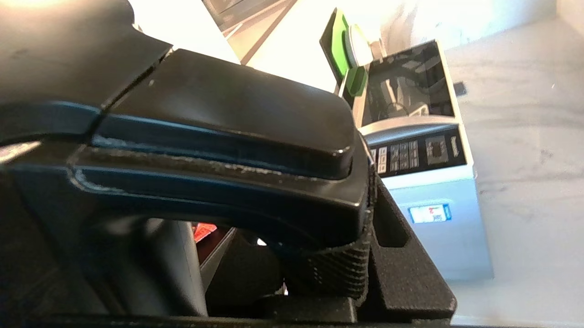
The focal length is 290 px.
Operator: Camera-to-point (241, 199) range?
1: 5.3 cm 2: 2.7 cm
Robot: 1: 5.3 cm
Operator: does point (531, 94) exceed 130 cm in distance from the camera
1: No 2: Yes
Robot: 1: No
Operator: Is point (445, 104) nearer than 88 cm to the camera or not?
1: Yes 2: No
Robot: 1: Yes
